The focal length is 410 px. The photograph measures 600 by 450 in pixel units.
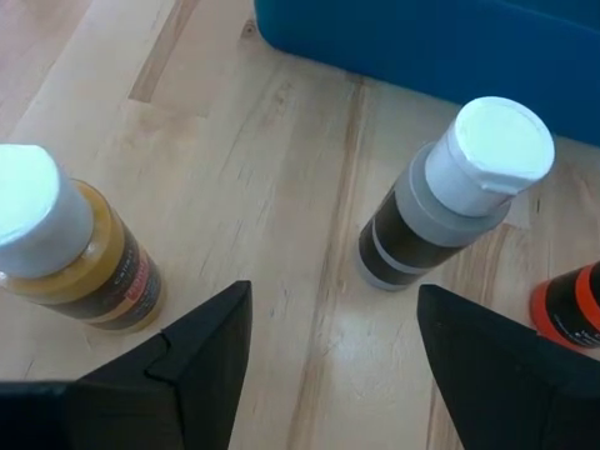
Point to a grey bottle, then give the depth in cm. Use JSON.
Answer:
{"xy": [454, 188], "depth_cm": 10.8}

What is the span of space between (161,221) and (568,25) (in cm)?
19.7

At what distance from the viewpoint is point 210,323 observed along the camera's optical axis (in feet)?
0.264

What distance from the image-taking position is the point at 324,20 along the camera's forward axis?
20.3cm

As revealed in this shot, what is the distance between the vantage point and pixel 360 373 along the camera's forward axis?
17.3 centimetres

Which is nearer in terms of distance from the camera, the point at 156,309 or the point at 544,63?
the point at 156,309

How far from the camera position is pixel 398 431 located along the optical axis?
0.545ft

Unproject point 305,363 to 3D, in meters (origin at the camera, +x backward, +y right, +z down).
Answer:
(-0.172, 0.002, 0.059)

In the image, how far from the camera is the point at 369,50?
21.4cm

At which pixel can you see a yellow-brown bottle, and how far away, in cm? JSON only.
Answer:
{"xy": [45, 244], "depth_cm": 8.8}

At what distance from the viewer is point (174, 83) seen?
21.9cm

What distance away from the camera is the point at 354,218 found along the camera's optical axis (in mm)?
200

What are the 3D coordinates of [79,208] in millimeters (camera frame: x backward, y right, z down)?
(-97, -53, -4)

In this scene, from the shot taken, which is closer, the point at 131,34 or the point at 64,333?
the point at 64,333

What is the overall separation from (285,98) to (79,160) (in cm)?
11.0

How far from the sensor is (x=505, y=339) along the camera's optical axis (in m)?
0.072

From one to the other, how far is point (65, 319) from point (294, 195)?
0.377ft

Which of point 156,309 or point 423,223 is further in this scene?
point 156,309
